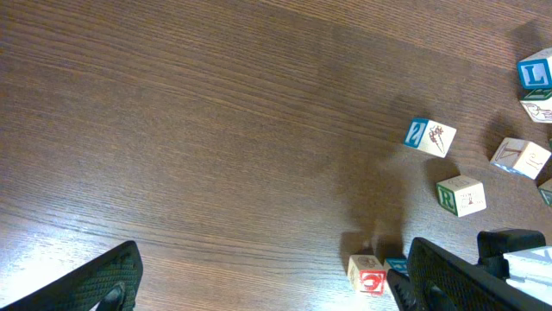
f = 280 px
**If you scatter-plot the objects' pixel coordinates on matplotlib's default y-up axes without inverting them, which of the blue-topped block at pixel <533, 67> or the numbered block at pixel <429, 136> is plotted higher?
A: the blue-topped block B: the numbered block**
B

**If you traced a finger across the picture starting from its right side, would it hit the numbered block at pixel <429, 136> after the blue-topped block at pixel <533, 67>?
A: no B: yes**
B

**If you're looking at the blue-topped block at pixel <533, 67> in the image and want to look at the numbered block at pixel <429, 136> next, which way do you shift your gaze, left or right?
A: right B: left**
B

